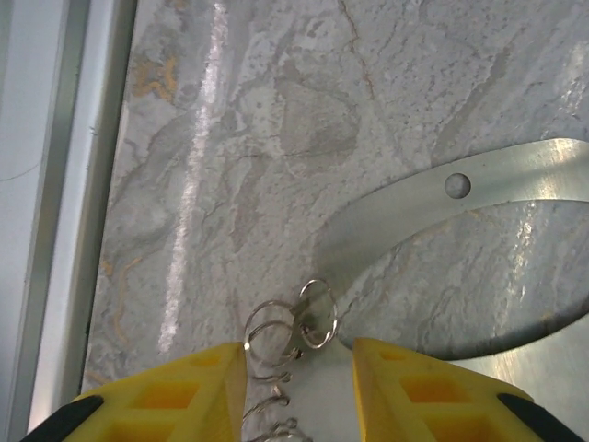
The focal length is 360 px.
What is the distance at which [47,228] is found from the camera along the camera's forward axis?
13.9 centimetres

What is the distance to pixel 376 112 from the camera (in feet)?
0.42

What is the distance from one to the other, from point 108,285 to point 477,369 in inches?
5.60

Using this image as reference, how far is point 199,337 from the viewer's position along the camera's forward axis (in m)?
0.14

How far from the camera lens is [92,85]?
0.13m

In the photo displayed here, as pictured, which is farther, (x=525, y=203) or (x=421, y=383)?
(x=525, y=203)

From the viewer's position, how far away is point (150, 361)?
0.14 metres

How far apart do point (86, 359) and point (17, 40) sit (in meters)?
0.12

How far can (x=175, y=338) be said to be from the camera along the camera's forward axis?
13.9 centimetres

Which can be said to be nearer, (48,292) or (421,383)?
(421,383)

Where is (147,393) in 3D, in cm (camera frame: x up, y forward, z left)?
(-3.4, 7.0, 2.9)

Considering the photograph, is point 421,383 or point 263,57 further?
point 263,57

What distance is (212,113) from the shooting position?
13.1 centimetres

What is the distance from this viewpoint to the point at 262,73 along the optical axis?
129mm

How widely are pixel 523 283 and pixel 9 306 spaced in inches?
7.80

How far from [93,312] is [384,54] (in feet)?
0.48

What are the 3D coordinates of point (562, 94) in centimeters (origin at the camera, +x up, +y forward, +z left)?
(4.4, 12.4, -9.3)

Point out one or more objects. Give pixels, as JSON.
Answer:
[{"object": "flat curved silvery metal band", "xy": [442, 198]}]
